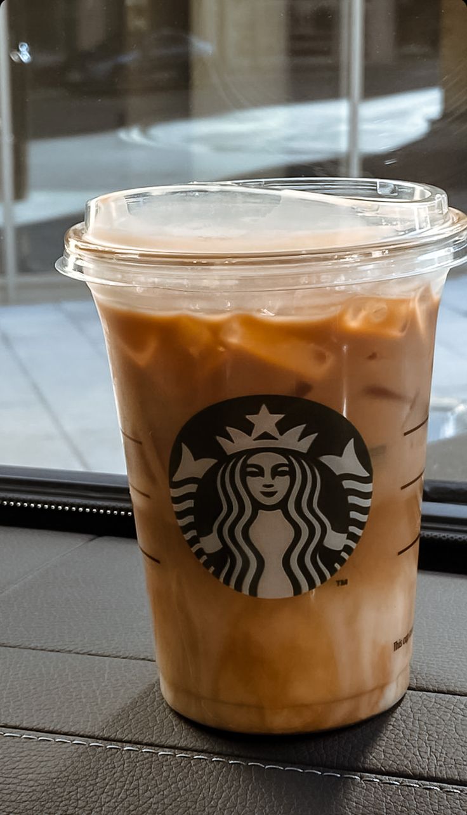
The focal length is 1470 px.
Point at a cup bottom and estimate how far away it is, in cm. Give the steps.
Position in the image: (285, 715)
Edges: (171, 706), (400, 698)
Apparent size = √((400 - 171)² + (706 - 698)²) = 229 px
Real size ≈ 5.8 cm
Depth = focal length × real size / apparent size = 1470 × 5.8 / 229 = 37.2 cm
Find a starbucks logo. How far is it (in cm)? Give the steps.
Position in the image: (271, 491)
Edges: (199, 413), (339, 568)
Apparent size = √((339 - 199)² + (568 - 413)²) = 209 px
Real size ≈ 5.0 cm
Depth = focal length × real size / apparent size = 1470 × 5.0 / 209 = 35.2 cm
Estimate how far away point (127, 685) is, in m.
0.394
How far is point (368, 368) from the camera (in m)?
0.344
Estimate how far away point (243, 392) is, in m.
0.340
